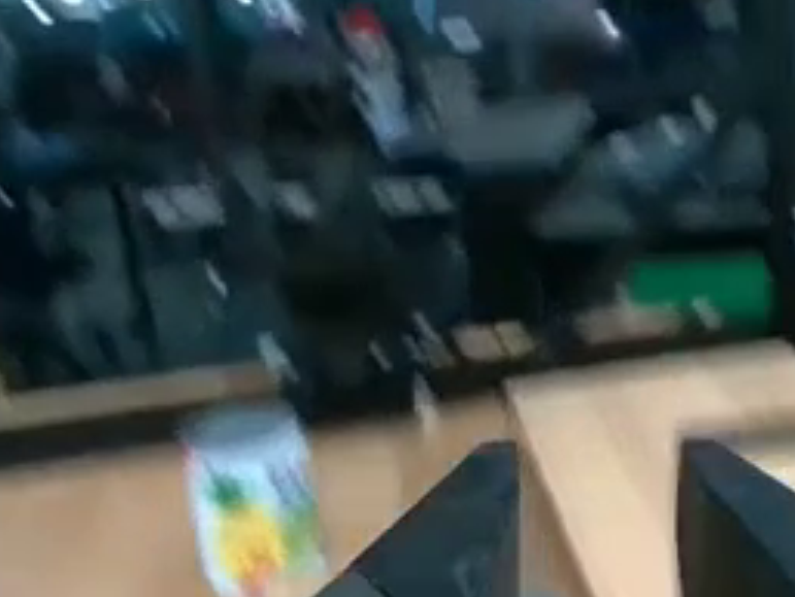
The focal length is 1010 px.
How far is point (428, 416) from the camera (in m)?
0.756
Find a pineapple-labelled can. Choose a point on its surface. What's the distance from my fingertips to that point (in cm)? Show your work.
Where the fingertips would meet: pixel (594, 478), depth ≈ 11.0 cm
Pineapple-labelled can: pixel (255, 511), depth ≈ 52.0 cm
Forward = object depth − fingertip depth = 52.0 − 11.0 = 41.0 cm
Right of the fingertips ≈ -13.8 cm
Down from the fingertips ≈ 8.9 cm
Total distance = √(forward² + right² + down²) = √(41.0² + (-13.8)² + 8.9²) = 44.2 cm
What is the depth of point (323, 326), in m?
0.752
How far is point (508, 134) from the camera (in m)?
1.357
